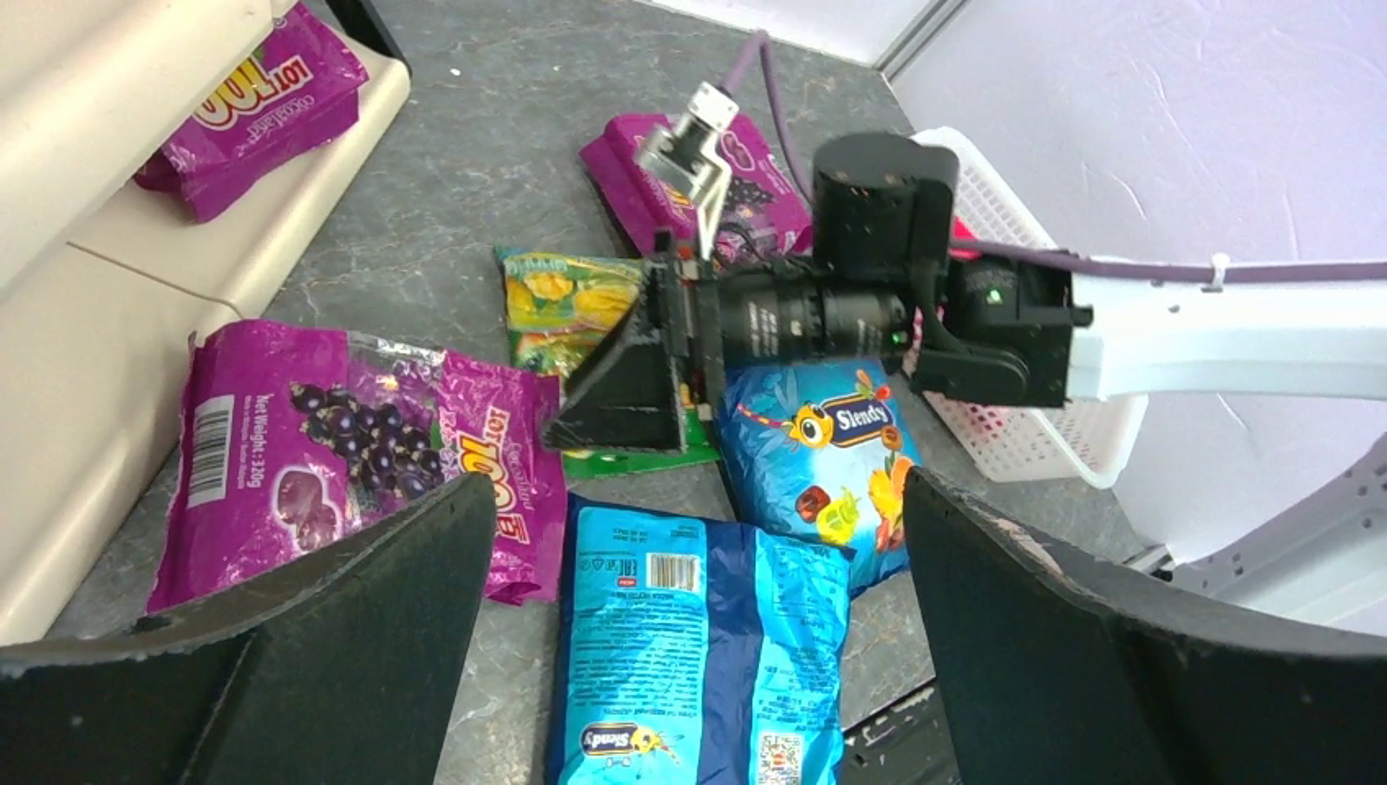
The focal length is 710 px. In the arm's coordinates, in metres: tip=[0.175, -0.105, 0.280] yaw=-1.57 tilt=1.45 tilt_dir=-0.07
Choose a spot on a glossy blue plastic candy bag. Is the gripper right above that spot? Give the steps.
Glossy blue plastic candy bag: at (700, 601)
Where the gripper would land: (438, 670)
Gap right in the image ≈ 0.136 m
Gap up in the image ≈ 0.048 m
Image right, in the arm's axes = (cos(yaw), sin(yaw)) = (cos(-1.57), sin(-1.57)) = (0.001, -1.000)
Image up, in the arm's axes = (-sin(yaw), cos(yaw)) = (1.000, 0.001)
Move = gap right × image right + gap up × image up = 0.136 × (0.001, -1.000) + 0.048 × (1.000, 0.001) = (0.048, -0.136) m
New position = tip + move = (0.175, -0.105) + (0.048, -0.136) = (0.223, -0.241) m
Distance to move = √(0.048² + (-0.136)²) = 0.144 m
Lined up (within 0.02 m)? 0.144 ≥ 0.02, so no
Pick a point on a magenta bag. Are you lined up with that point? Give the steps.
Magenta bag: at (339, 421)
Where the gripper would land: (438, 670)
Gap right in the image ≈ -0.069 m
Gap up in the image ≈ 0.097 m
Image right, in the arm's axes = (cos(yaw), sin(yaw)) = (cos(-1.57), sin(-1.57)) = (0.001, -1.000)
Image up, in the arm's axes = (-sin(yaw), cos(yaw)) = (1.000, 0.001)
Move = gap right × image right + gap up × image up = -0.069 × (0.001, -1.000) + 0.097 × (1.000, 0.001) = (0.097, 0.069) m
New position = tip + move = (0.175, -0.105) + (0.097, 0.069) = (0.272, -0.036) m
Distance to move = √(0.097² + 0.069²) = 0.119 m
Lined up (within 0.02 m)? 0.119 ≥ 0.02, so no
